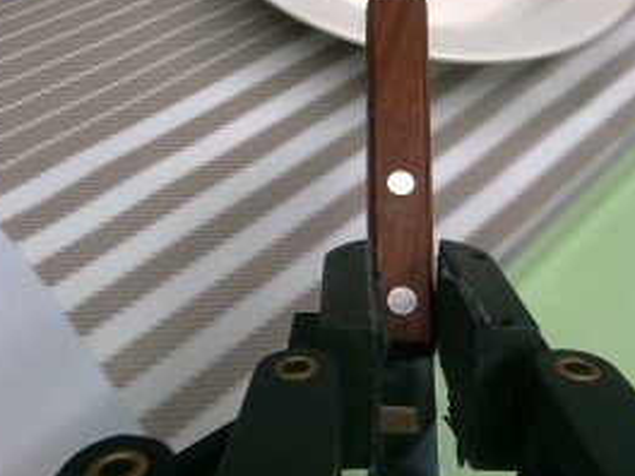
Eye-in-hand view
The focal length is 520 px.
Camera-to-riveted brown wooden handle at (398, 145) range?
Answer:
about 10 centimetres
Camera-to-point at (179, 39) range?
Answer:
about 25 centimetres
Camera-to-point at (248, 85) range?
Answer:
about 23 centimetres
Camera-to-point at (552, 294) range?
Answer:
about 19 centimetres
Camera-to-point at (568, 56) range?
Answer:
about 25 centimetres
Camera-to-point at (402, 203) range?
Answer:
about 10 centimetres
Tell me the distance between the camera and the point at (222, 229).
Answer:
about 20 centimetres
